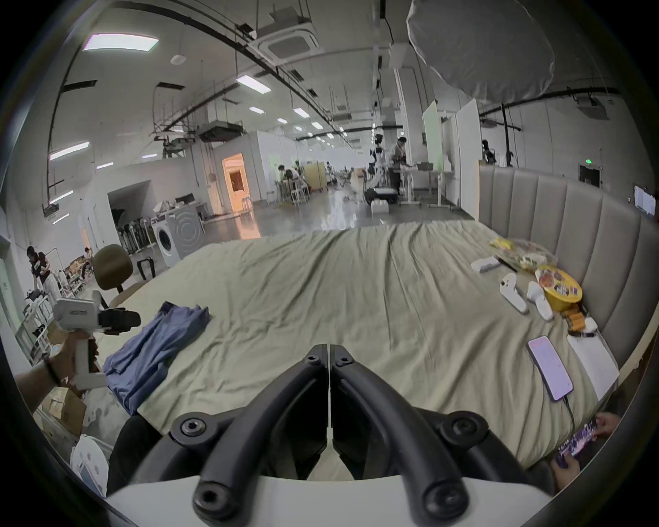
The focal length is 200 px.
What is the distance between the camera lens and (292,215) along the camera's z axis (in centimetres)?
438.2

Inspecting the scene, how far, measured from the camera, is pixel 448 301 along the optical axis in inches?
17.42

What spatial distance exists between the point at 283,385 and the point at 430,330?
40.0cm

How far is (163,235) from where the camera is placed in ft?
6.90

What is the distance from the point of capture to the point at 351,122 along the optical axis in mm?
6266

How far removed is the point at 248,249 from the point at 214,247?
1.305 feet

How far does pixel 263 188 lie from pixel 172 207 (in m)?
4.92

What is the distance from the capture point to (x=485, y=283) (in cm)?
46.3

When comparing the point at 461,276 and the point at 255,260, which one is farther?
the point at 255,260

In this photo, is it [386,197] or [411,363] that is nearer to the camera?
[411,363]

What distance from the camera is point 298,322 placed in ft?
1.52

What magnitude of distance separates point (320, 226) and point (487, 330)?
301.3 centimetres

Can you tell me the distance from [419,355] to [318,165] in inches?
293.88

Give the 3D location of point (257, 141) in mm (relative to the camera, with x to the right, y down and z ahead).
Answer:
(-2576, -4394, 5821)

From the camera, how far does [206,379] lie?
1.037 ft

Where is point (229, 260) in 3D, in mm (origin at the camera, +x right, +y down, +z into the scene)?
(-520, -19, 928)

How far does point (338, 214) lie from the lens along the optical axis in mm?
3861

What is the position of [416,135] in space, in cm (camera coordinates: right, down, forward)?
(249.2, -369.7, 444.9)

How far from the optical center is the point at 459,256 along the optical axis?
2.060 feet

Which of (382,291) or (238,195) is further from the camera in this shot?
(238,195)

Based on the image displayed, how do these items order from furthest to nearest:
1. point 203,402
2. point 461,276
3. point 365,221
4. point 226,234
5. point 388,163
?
point 226,234, point 388,163, point 365,221, point 461,276, point 203,402

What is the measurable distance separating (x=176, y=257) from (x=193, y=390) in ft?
8.82

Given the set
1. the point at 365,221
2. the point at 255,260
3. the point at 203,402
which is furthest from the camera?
the point at 365,221
